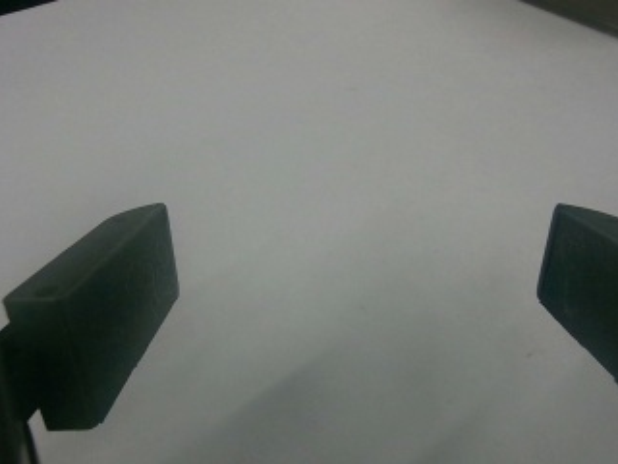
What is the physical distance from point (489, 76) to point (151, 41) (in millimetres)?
210

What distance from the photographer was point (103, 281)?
0.233 ft

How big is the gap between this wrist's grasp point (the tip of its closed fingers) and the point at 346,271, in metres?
0.034

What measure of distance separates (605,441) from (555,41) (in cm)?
22.1

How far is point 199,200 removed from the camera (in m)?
0.172

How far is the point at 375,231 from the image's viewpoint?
15.3 centimetres

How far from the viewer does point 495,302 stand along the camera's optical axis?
0.424ft

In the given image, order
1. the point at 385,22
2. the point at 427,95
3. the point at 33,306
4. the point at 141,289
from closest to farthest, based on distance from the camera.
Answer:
the point at 33,306
the point at 141,289
the point at 427,95
the point at 385,22

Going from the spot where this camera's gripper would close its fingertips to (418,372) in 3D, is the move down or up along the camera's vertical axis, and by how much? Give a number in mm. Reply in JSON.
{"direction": "down", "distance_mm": 38}

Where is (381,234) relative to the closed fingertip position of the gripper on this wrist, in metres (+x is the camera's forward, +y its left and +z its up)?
(0.041, -0.011, 0.001)

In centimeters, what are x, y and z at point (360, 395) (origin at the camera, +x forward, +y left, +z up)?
(11.4, -1.4, -4.5)

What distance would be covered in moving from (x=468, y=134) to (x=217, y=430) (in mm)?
155

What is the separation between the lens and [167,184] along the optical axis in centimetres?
18.0

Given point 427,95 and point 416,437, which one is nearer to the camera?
point 416,437

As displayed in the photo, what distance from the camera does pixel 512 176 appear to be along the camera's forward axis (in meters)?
0.165

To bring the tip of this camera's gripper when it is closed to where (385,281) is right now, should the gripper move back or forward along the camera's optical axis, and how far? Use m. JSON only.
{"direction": "forward", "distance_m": 0.027}

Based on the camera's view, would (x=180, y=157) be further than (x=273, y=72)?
No

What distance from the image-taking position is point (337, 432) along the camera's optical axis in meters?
0.109

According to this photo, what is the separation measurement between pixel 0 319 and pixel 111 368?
87 mm

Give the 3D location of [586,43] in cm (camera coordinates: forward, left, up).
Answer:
(23.0, -15.8, 10.7)

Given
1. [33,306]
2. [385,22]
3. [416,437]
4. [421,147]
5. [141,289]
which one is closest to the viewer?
[33,306]

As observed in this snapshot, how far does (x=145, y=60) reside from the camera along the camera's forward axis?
258 mm

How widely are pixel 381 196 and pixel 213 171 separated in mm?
73

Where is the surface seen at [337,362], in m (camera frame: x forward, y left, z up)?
(0.122, -0.008, -0.038)

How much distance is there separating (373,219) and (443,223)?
26mm

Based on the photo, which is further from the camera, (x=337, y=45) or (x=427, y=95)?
(x=337, y=45)

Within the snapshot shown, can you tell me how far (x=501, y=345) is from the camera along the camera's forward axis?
12.0 centimetres
